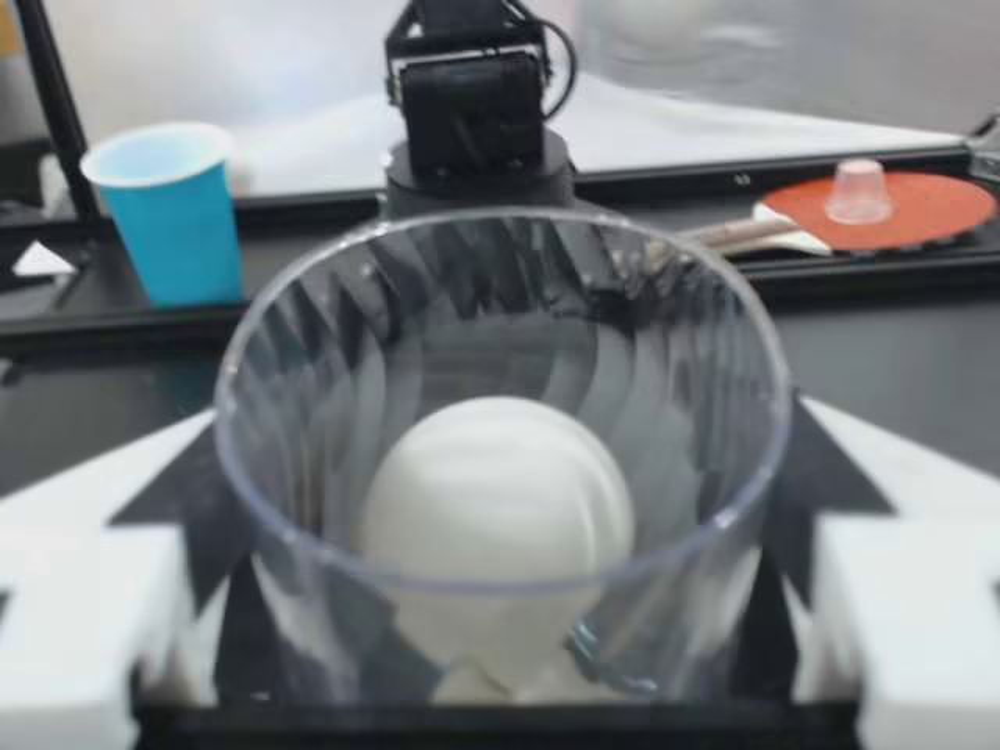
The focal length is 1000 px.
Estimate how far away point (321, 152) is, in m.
0.913
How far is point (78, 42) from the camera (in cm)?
77.3
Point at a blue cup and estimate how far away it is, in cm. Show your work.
Pixel: (164, 211)
Opposite edges: (153, 126), (168, 305)
Size in pixels = √((168 - 153)² + (305 - 126)²) = 180 px
Actual size ≈ 11.8 cm
Depth = focal length × actual size / size in pixels = 1000 × 11.8 / 180 = 65.6 cm
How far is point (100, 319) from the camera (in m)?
0.648
